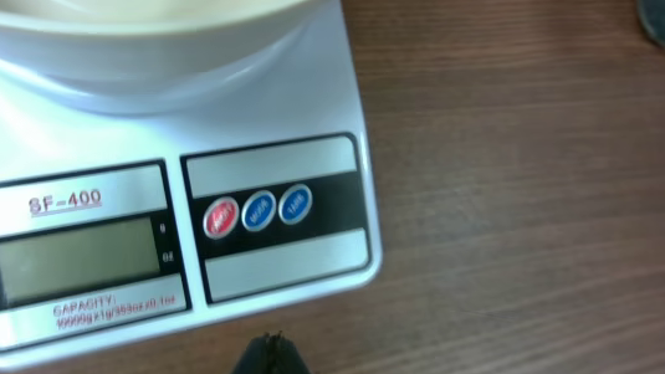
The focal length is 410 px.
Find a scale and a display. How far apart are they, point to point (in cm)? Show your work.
Scale: at (136, 228), depth ≈ 14.0 cm
Display: at (83, 259), depth ≈ 13.6 cm
Difference across the image ≈ 2.0 cm
Depth difference = 14.0 − 13.6 = 0.4 cm
Straight-line distance = √(difference across the image² + depth difference²) = √(2.0² + 0.4²) = 2.0 cm
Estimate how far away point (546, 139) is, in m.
0.209
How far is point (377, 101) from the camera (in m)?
0.187
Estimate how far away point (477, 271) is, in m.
0.195
